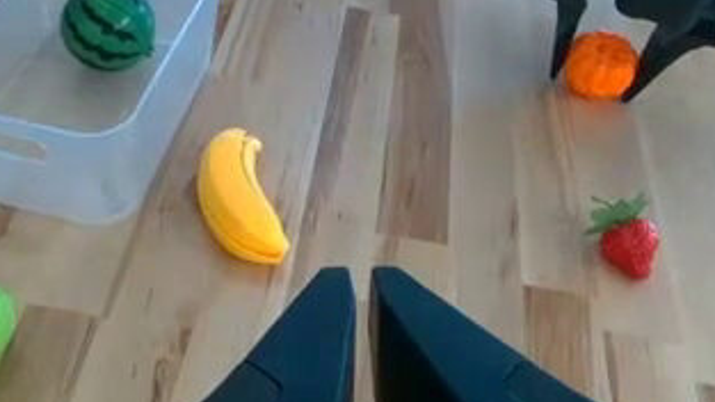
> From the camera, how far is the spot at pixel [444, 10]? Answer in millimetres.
Around 617 millimetres.
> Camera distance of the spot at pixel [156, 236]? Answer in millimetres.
418 millimetres, roughly.
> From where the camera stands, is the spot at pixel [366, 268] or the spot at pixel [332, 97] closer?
Looks like the spot at pixel [366, 268].
